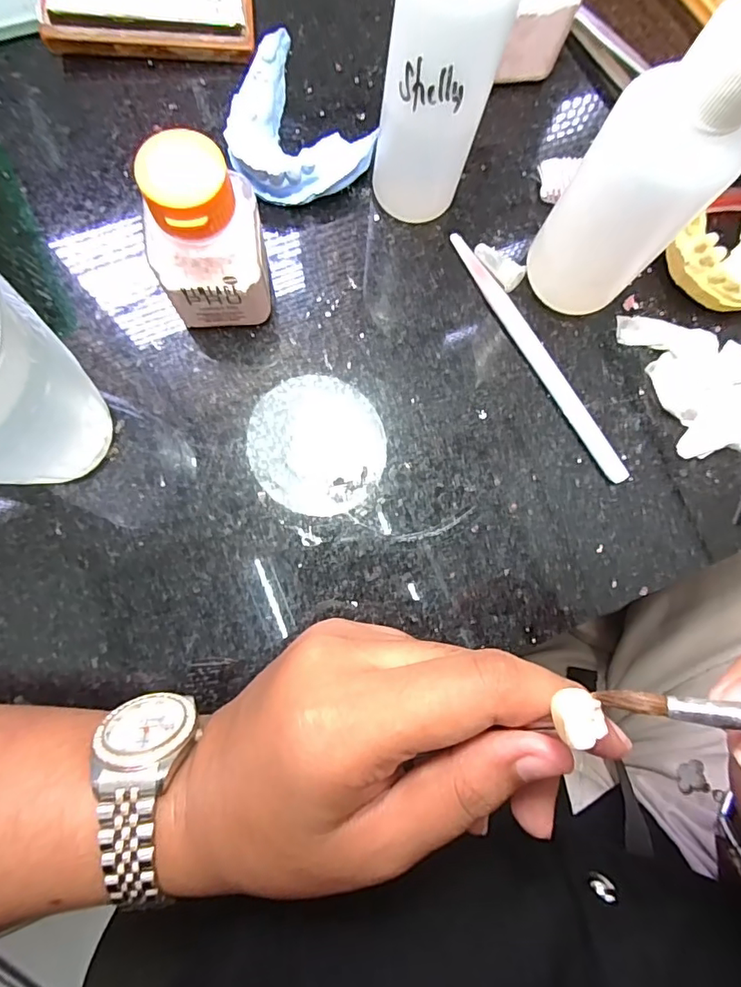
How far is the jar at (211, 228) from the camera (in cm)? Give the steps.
Edge pixels: (185, 128), (217, 327)
Real span across the view ~ 7.8 cm
Span in pixels = sqrt((217 - 185)**2 + (327 - 128)**2) = 202 px
Focal length ~ 510 px
Depth = focal length * real span / span in pixels = 510 * 7.8 / 202 = 19.7 cm
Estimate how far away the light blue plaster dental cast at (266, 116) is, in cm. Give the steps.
Edge pixels: (257, 47), (366, 171)
Real span across the view ~ 7.7 cm
Span in pixels = sqrt((366 - 257)**2 + (171 - 47)**2) = 165 px
Depth = focal length * real span / span in pixels = 510 * 7.7 / 165 = 23.8 cm
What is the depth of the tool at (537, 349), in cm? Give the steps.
Edge pixels: (452, 233), (623, 482)
Real span across the view ~ 14.1 cm
Span in pixels = sqrt((623 - 452)**2 + (482 - 233)**2) = 302 px
Depth = focal length * real span / span in pixels = 510 * 14.1 / 302 = 23.8 cm
